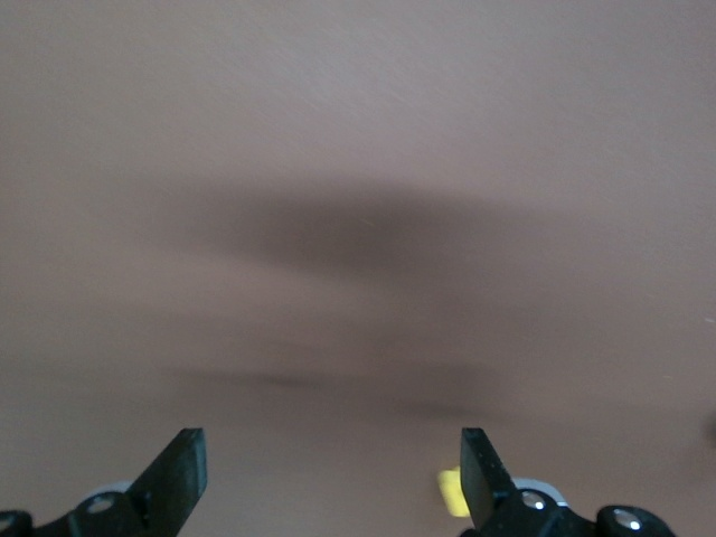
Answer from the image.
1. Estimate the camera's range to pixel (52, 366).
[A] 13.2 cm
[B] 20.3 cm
[B] 20.3 cm
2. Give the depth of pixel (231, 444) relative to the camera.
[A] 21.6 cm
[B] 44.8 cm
[A] 21.6 cm
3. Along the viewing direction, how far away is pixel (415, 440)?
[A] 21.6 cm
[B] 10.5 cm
[A] 21.6 cm
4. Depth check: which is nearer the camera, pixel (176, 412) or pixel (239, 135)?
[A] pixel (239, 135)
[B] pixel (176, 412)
[A] pixel (239, 135)
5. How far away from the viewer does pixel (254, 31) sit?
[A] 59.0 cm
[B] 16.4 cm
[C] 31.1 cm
[B] 16.4 cm
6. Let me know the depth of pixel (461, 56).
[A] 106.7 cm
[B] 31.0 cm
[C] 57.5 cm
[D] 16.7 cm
[D] 16.7 cm
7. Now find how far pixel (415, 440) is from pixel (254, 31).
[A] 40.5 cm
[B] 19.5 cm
[B] 19.5 cm
